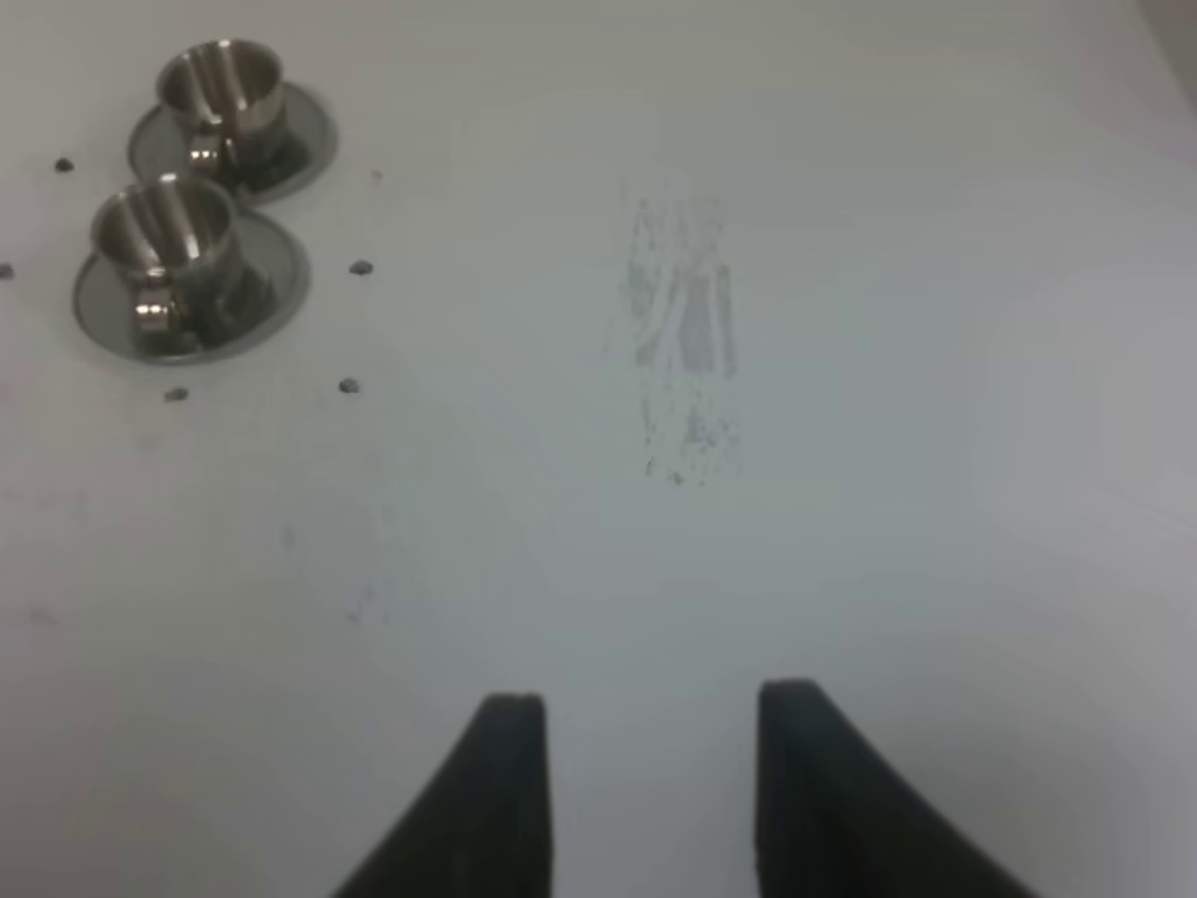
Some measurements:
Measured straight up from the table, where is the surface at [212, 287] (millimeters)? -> It's 22 millimeters up.
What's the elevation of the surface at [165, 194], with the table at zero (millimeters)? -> It's 36 millimeters up.
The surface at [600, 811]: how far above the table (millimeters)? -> It's 0 millimeters up.
